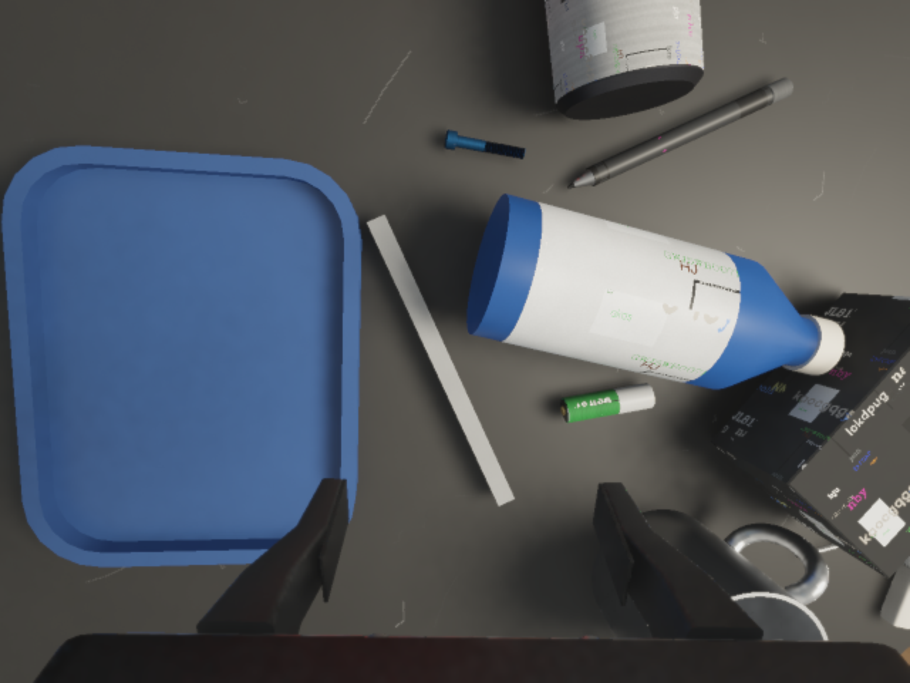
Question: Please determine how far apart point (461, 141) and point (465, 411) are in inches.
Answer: 5.5

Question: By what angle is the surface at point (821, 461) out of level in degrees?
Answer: 1

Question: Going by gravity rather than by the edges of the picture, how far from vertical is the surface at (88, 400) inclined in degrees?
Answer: 90

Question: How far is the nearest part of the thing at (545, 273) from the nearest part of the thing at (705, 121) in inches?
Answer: 0.9

